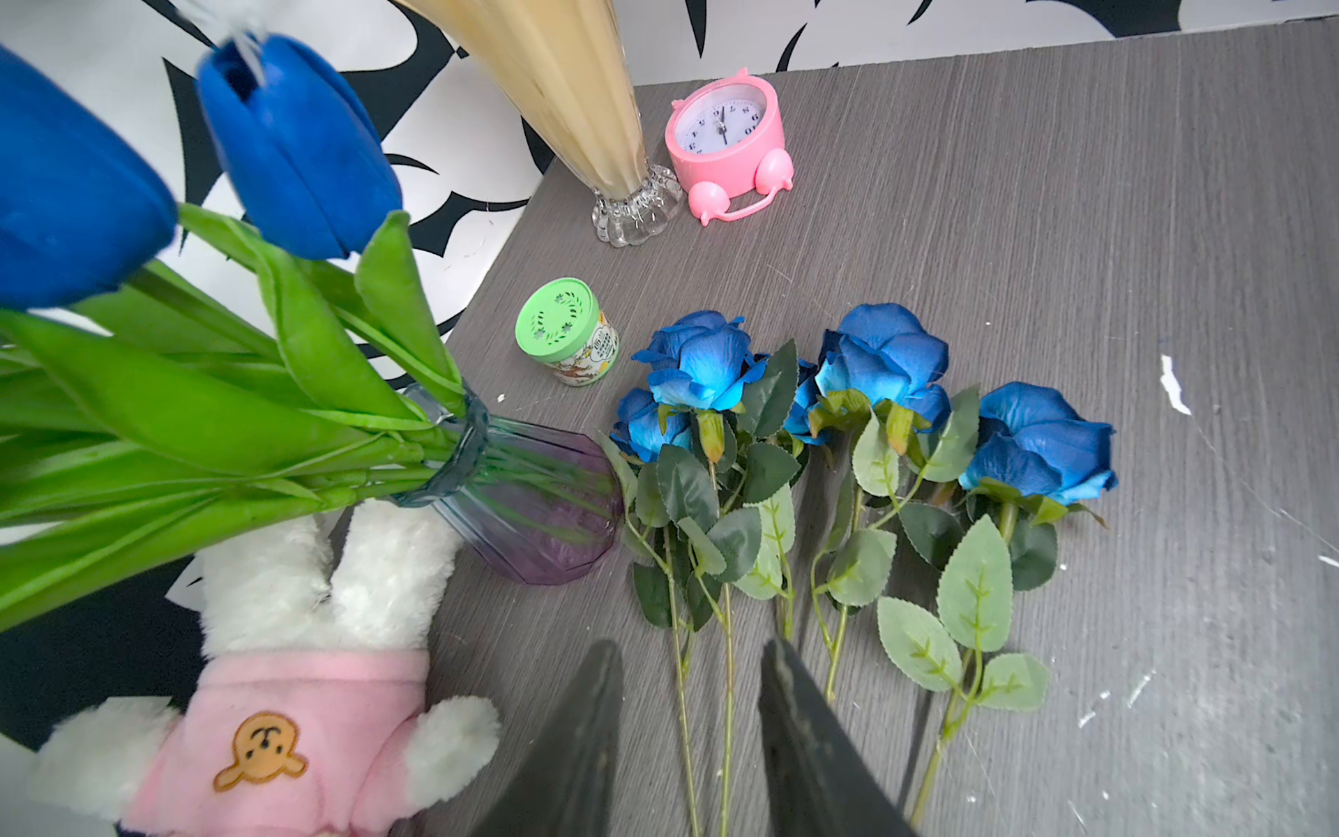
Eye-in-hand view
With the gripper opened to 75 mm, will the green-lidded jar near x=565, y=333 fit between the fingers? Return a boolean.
True

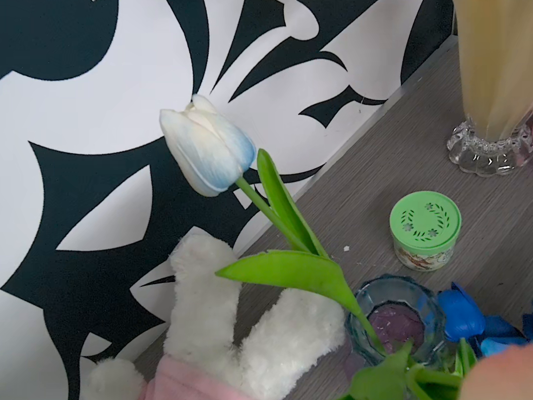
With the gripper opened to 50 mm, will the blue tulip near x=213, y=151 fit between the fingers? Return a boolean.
True

